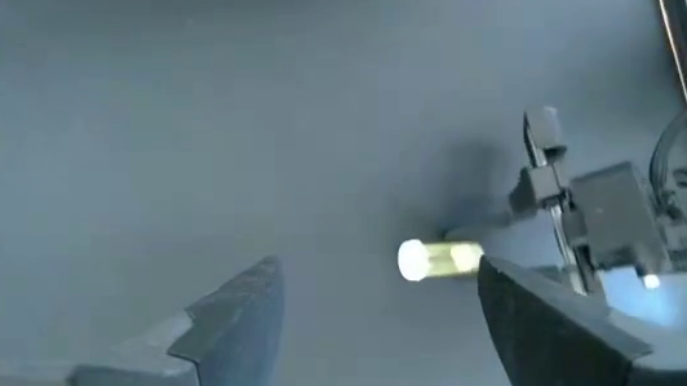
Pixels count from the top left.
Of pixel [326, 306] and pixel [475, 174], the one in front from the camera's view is pixel [326, 306].
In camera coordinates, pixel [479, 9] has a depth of 360 millimetres.
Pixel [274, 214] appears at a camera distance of 278 millimetres.
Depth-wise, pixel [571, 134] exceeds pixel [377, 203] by 83 millimetres.
